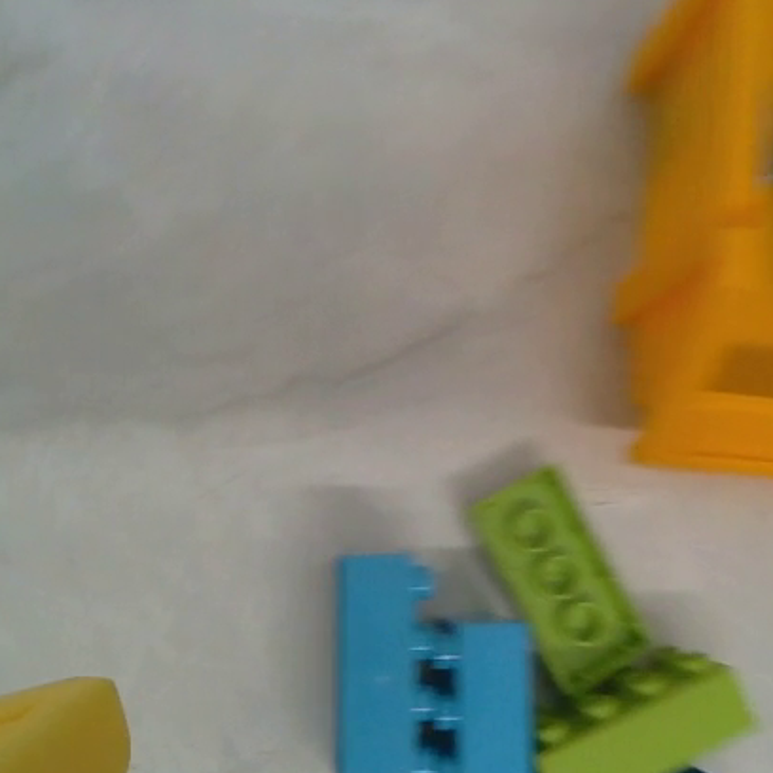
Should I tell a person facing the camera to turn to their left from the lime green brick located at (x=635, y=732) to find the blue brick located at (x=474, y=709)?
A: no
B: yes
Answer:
A
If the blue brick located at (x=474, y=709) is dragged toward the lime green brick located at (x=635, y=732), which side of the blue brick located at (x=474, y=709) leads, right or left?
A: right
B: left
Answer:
A
